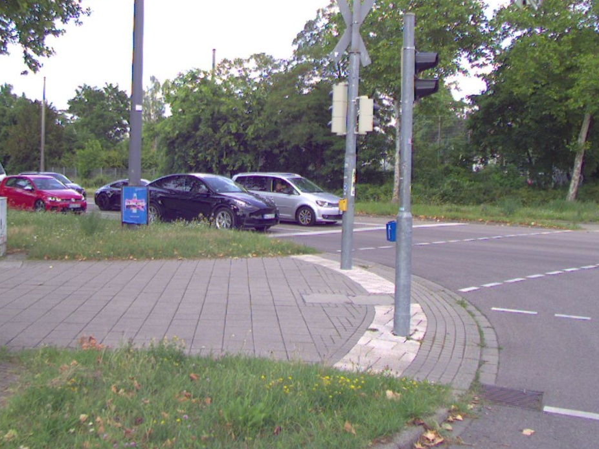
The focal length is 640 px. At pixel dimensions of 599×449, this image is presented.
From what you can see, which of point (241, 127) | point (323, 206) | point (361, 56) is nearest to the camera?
point (361, 56)

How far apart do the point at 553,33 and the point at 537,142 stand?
704cm

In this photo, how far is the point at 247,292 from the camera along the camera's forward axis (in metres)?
8.72

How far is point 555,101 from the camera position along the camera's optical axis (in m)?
34.3

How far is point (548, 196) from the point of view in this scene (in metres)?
39.7

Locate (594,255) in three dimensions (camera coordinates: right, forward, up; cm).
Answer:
(608, 1449, -59)

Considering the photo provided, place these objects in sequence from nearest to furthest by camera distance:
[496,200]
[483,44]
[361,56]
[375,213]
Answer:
1. [361,56]
2. [375,213]
3. [483,44]
4. [496,200]

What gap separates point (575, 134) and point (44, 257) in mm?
39396

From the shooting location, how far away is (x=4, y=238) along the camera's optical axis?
1136 centimetres

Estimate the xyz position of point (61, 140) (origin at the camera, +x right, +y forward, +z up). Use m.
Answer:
(-26.75, 69.12, 9.10)

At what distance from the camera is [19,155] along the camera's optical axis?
64.6 m

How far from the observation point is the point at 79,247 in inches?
465

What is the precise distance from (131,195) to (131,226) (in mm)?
706

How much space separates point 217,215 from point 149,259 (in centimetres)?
612

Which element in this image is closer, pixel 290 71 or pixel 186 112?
pixel 290 71

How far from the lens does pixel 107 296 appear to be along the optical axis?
8.06 meters

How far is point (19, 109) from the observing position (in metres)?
68.6

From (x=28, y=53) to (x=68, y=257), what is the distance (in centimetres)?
1283

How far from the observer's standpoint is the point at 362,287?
959 centimetres

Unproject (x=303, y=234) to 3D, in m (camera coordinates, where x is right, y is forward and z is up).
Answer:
(0.06, 17.27, -0.26)

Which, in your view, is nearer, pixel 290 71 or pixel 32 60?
pixel 32 60

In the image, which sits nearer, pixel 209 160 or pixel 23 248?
pixel 23 248

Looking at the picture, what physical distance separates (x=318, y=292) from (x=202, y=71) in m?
39.2
